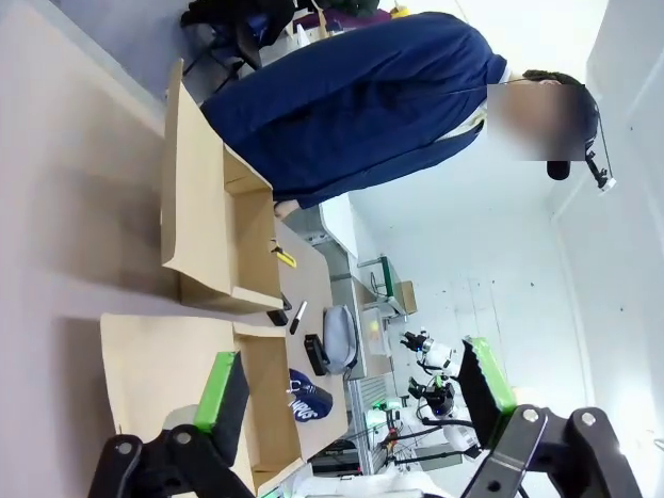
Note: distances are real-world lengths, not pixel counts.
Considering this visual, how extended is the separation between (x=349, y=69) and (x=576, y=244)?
3.518m

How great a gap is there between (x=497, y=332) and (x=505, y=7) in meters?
2.785

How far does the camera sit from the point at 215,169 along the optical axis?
1.728ft

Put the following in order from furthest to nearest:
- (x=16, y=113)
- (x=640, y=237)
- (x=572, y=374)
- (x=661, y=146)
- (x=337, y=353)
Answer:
1. (x=572, y=374)
2. (x=640, y=237)
3. (x=661, y=146)
4. (x=337, y=353)
5. (x=16, y=113)

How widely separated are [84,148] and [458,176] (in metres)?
3.379

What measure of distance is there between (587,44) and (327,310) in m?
2.843

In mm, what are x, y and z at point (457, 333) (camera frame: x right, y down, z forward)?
(1198, 800, 3492)

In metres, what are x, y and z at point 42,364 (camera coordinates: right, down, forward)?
(-0.270, 0.106, 0.276)

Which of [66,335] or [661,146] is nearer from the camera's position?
[66,335]

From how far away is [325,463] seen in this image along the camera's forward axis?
2284 millimetres

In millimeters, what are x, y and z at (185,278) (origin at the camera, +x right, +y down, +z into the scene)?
(-208, 42, 524)

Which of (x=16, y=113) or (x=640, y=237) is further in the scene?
(x=640, y=237)

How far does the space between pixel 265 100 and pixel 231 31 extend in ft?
5.390

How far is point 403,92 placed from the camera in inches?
28.56

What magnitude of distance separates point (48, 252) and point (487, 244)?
3901 millimetres

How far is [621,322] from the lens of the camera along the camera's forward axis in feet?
8.353

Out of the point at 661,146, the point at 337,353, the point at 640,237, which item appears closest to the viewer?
the point at 337,353

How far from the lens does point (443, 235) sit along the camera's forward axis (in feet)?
12.769

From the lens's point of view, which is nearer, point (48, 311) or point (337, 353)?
point (48, 311)

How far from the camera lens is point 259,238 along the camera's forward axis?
720 mm

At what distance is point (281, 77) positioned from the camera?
702 mm

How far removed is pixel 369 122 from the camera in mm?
771

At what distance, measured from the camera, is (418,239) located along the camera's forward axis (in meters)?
3.948
